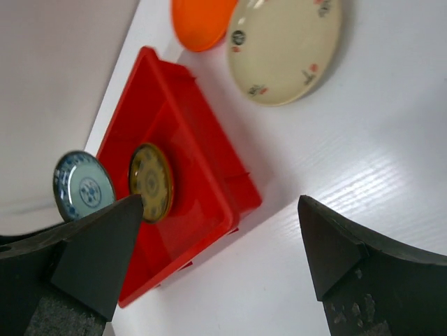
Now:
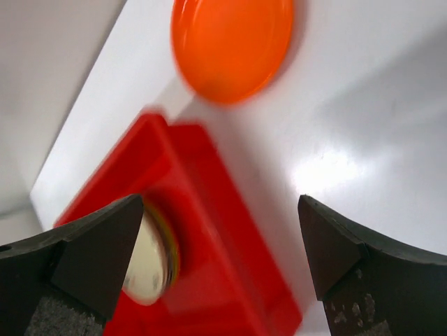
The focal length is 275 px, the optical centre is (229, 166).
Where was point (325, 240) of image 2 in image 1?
on the gripper
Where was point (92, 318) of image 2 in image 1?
on the gripper
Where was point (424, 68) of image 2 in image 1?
out of view
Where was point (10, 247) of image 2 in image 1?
on the gripper
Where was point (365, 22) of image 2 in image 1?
out of view
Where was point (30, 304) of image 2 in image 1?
on the gripper
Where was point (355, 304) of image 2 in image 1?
on the gripper
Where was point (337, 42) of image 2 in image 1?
out of view
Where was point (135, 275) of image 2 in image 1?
hidden
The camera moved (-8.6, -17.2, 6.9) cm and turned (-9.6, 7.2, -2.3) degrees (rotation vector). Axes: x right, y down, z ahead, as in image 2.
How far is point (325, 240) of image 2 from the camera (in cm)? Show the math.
In image 1: it moves with the camera, so can't triangulate
Depth by eye ≈ 10.8 cm
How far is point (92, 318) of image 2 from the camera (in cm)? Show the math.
In image 1: it moves with the camera, so can't triangulate
Depth by eye ≈ 9.7 cm
